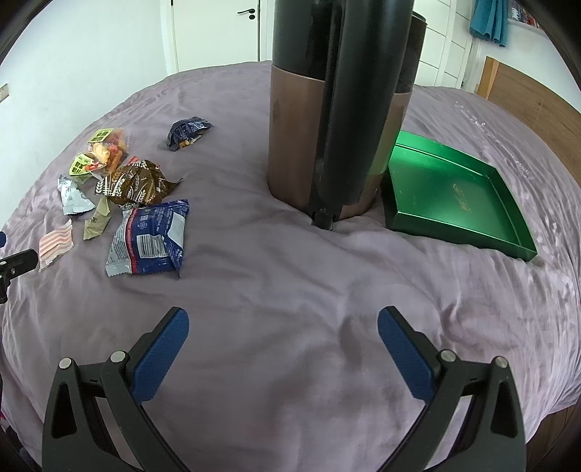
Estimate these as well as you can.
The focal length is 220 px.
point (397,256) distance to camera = 0.183 m
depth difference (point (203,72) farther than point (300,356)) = 0.586 m
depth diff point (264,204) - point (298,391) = 0.112 m
